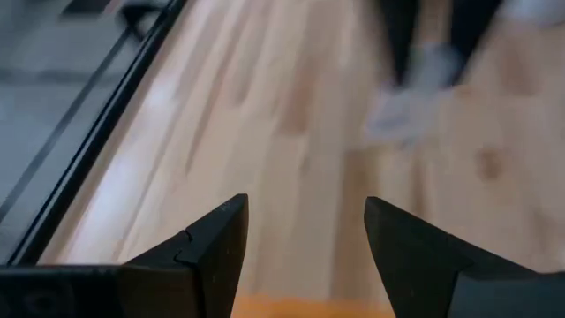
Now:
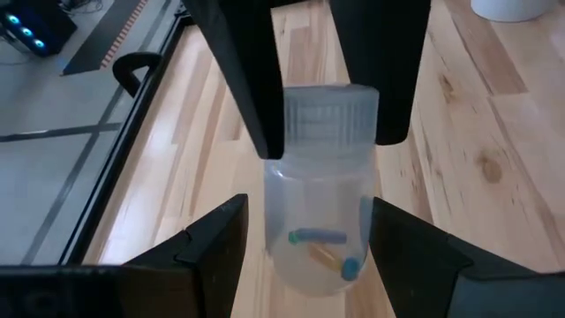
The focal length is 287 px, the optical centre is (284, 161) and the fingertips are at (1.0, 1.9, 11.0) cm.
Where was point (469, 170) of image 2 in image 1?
[469, 164]
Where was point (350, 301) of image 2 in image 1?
[336, 267]
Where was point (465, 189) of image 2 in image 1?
[463, 183]
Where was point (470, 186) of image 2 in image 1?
[468, 182]
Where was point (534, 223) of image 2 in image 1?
[526, 224]
